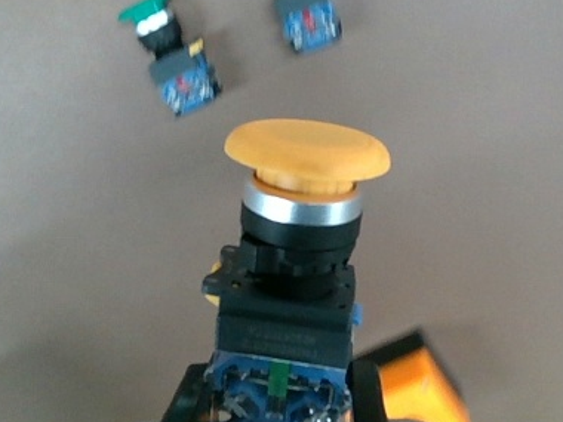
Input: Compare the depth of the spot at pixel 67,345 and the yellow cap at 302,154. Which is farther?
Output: the spot at pixel 67,345
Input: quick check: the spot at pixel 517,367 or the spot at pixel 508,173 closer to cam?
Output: the spot at pixel 508,173
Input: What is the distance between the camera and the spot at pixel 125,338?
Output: 523 millimetres
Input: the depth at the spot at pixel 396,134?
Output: 411 millimetres
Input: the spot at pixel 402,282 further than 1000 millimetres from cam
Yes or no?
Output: no
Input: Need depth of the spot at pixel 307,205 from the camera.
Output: 130 millimetres
